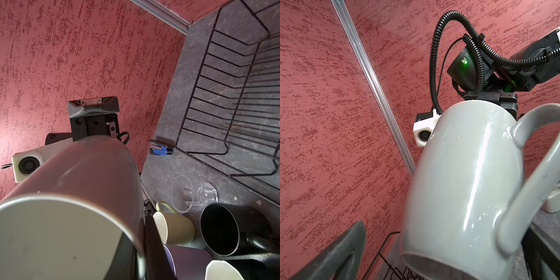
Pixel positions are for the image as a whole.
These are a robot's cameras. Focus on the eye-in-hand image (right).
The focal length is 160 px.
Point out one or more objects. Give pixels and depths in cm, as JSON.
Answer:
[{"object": "grey mug", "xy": [462, 181], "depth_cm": 7.7}]

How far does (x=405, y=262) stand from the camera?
83mm

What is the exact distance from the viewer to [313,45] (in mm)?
593

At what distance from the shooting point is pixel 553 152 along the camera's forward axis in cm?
6.5

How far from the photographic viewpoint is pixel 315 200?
47.3cm

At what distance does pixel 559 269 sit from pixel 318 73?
0.70 meters

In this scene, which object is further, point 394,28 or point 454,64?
point 394,28

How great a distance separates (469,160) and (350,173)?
56.8 centimetres

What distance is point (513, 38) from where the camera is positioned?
1.720ft

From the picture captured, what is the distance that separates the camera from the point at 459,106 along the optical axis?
0.384ft

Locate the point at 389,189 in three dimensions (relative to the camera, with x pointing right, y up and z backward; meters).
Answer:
(-0.125, -0.204, -0.715)

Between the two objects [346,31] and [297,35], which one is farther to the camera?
[346,31]

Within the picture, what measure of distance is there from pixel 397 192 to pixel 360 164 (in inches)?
8.69

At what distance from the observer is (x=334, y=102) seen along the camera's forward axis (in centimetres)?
60.4

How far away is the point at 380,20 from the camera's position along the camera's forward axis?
0.70 meters

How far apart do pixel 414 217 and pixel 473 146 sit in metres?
0.05

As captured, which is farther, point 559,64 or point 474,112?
point 559,64

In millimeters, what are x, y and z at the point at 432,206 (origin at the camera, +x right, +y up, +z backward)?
(7, -30, -76)
